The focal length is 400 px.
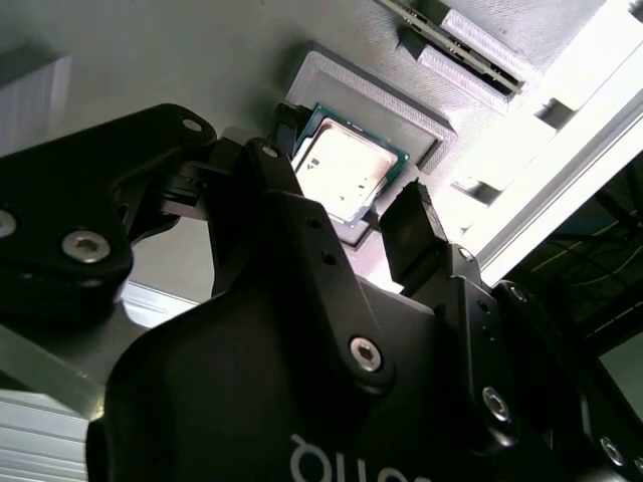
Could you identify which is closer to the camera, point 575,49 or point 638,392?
point 575,49

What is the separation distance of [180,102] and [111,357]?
0.102 metres

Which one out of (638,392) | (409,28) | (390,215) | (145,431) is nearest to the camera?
(145,431)

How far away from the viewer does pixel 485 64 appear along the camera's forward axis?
4.29 inches

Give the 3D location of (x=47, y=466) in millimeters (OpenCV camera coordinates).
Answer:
(-234, 196, 339)

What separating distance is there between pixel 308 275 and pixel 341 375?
21mm

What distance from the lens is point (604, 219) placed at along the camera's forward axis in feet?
3.775

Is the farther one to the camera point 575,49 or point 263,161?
point 575,49

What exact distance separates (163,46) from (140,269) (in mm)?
102

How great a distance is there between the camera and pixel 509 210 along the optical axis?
7.01 inches

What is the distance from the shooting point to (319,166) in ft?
0.459

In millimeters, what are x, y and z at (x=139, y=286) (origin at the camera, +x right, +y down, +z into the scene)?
(-93, 24, 205)

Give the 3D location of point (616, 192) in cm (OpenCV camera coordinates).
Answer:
(81.4, -13.0, 107.8)

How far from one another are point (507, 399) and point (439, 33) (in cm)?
9.0

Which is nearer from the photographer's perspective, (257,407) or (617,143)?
(257,407)

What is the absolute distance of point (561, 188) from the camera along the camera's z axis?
0.171 m

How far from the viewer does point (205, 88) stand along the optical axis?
136mm

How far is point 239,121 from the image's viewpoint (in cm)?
14.3

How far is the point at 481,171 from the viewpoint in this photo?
0.543 ft

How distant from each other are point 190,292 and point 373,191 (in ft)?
0.351

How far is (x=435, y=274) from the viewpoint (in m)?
0.116

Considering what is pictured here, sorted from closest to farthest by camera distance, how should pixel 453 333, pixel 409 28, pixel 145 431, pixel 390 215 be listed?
pixel 145 431
pixel 453 333
pixel 409 28
pixel 390 215

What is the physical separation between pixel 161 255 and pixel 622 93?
198mm
